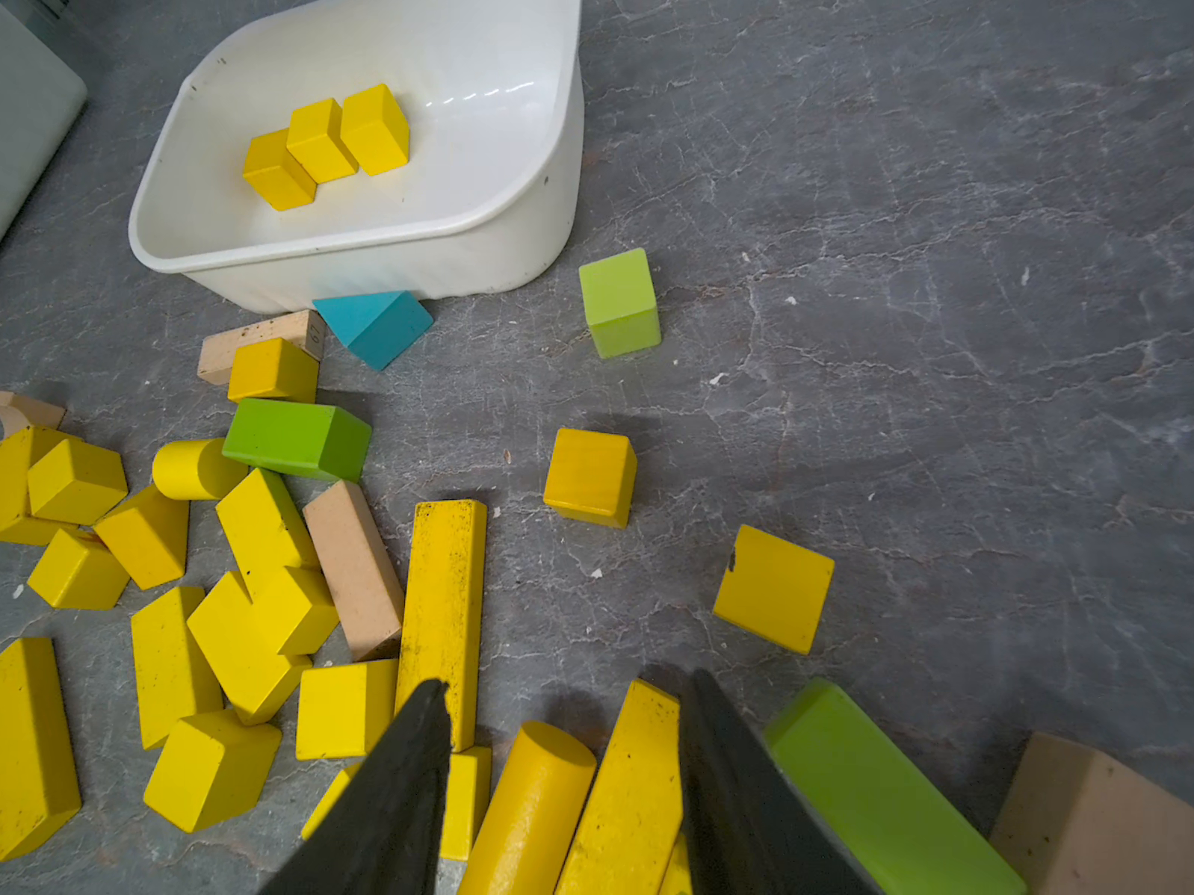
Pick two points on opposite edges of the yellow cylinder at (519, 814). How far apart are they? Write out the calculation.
Real span: about 3.0 cm
Edges: (490, 804), (573, 834)
Span in the image = sqrt((573 - 490)^2 + (834 - 804)^2) = 88 px
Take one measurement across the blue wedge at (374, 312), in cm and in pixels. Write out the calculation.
Real span: about 3.8 cm
Edges: (340, 342), (400, 291)
Span in the image = sqrt((400 - 340)^2 + (342 - 291)^2) = 79 px
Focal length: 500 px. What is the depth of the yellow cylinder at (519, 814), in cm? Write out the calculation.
Distance = focal length * real span / span in the image = 500 * 3.0 / 88 = 17.0 cm
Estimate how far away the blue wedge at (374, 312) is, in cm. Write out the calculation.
Distance = focal length * real span / span in the image = 500 * 3.8 / 79 = 24.1 cm
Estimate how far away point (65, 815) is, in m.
0.235
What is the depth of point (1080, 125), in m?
0.217
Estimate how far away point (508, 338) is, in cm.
26.1
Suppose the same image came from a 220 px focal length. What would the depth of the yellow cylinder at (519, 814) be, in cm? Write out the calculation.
Distance = focal length * real span / span in the image = 220 * 3.0 / 88 = 7.5 cm
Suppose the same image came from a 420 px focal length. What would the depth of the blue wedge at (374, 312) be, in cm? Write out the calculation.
Distance = focal length * real span / span in the image = 420 * 3.8 / 79 = 20.2 cm
